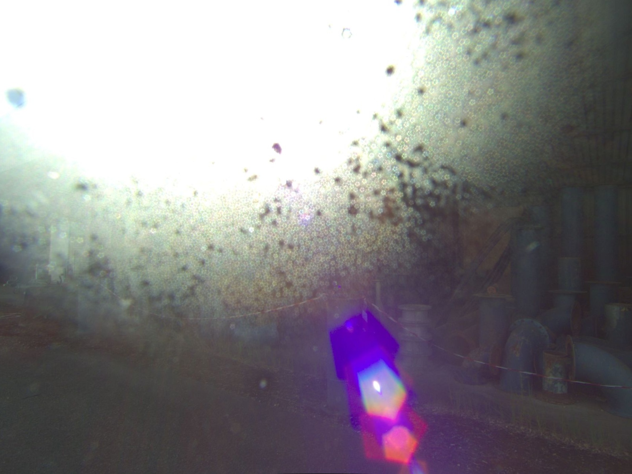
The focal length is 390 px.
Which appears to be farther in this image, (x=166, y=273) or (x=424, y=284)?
(x=424, y=284)

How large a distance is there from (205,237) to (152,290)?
13.4 feet

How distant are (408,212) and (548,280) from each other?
13.3 m

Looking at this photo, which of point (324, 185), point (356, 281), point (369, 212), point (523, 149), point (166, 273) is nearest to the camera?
point (166, 273)

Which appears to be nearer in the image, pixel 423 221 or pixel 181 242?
pixel 181 242

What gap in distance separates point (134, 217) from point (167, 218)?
1.07 metres

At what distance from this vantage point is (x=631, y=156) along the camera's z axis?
11.8 meters

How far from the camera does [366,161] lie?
14267mm

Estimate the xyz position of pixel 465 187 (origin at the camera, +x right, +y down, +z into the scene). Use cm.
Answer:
(629, -203, 1634)

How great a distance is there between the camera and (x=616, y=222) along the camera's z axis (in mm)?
5889

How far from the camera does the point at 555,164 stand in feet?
42.5

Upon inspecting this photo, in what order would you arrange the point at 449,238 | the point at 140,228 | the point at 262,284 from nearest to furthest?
the point at 262,284
the point at 140,228
the point at 449,238

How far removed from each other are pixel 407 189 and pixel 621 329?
12.9 meters

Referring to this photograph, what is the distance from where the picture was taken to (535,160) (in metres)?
11.9

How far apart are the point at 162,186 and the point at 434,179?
13872 mm

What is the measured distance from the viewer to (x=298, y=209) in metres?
23.7

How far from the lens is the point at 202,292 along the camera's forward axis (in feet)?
22.5

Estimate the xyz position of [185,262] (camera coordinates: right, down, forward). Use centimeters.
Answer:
(-304, 59, 910)

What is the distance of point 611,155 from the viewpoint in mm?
11819

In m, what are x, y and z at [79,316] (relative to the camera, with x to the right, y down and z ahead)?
(-4.29, 1.39, 7.07)

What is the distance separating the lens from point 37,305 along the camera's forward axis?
768cm

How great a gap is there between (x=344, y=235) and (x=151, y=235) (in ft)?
30.3

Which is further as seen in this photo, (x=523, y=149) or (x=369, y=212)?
(x=369, y=212)
